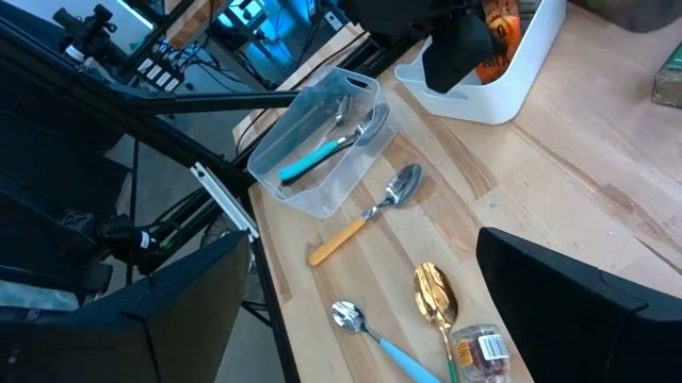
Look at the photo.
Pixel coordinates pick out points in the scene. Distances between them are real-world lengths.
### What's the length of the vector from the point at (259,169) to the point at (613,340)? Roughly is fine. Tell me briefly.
Close to 21 inches.

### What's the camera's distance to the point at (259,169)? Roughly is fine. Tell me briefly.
About 22 inches from the camera.

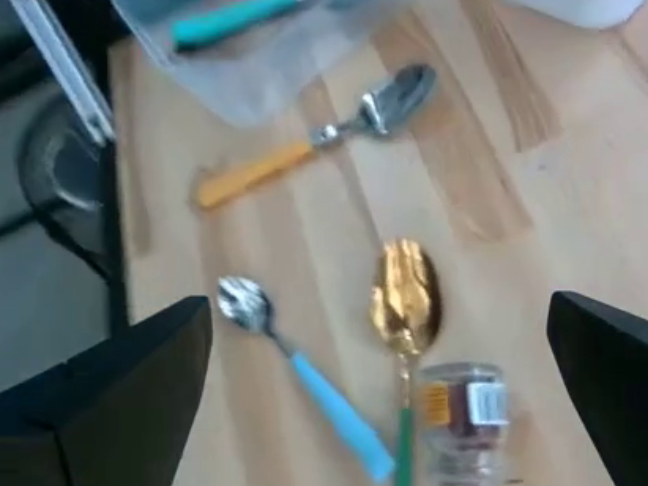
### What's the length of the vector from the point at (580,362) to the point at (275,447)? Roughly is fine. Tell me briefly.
Close to 9 inches.

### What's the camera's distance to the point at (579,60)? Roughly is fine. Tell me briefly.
About 12 inches from the camera.

